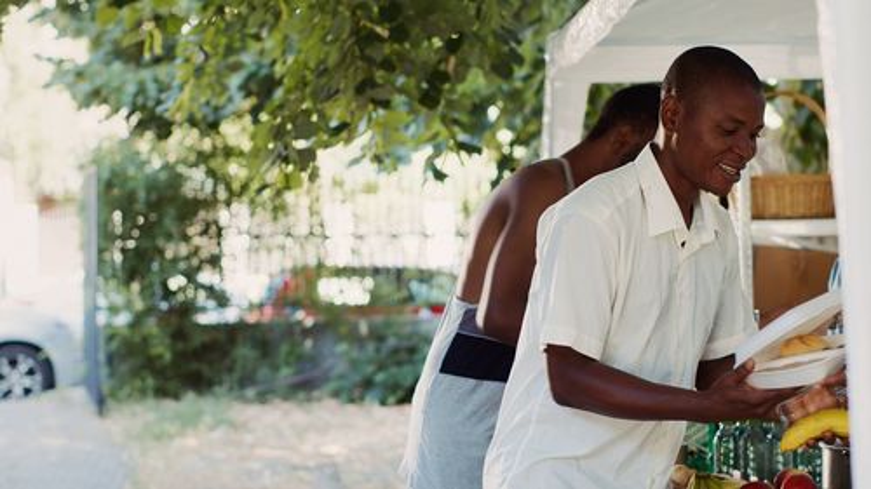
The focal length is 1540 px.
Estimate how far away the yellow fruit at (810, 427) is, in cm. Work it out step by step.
Opposite edges: (781, 437), (848, 420)
True span ~ 11.1 cm
Span in pixels = sqrt((848 - 781)**2 + (437 - 420)**2) = 69 px
Distance = focal length * true span / span in pixels = 1540 * 11.1 / 69 = 247.7 cm
